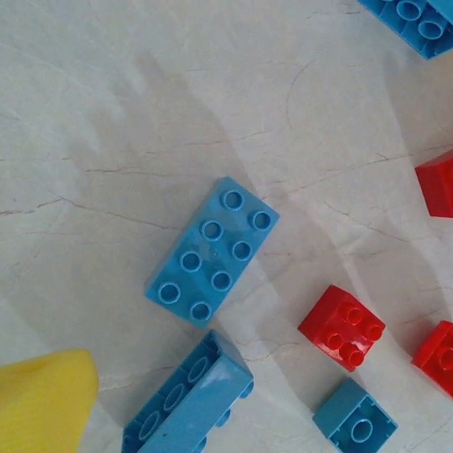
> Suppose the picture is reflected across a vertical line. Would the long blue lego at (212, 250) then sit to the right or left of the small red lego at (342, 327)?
right
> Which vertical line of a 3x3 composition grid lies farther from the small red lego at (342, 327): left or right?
left
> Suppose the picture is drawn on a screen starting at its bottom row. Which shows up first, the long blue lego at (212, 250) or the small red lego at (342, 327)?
the small red lego
